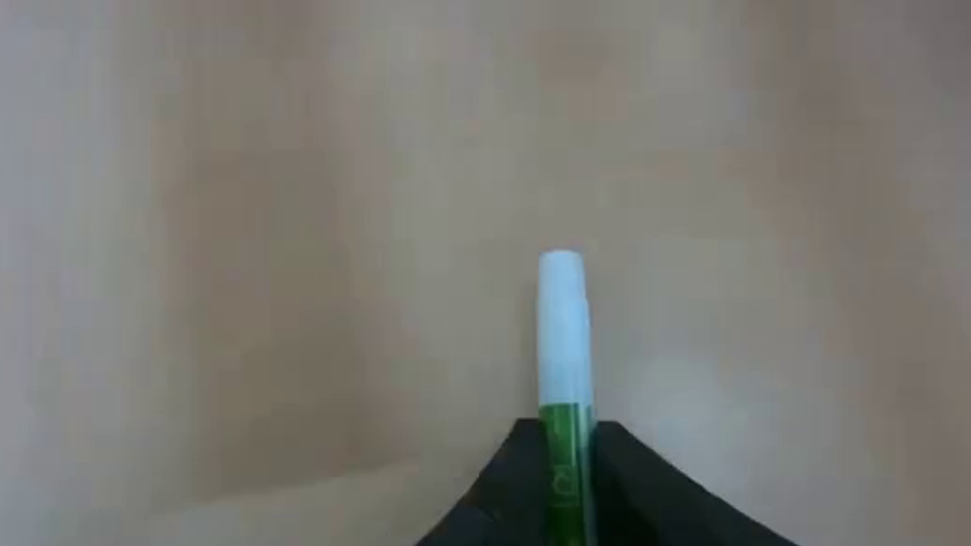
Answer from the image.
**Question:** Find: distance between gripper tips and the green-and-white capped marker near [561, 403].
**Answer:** 1.2 centimetres

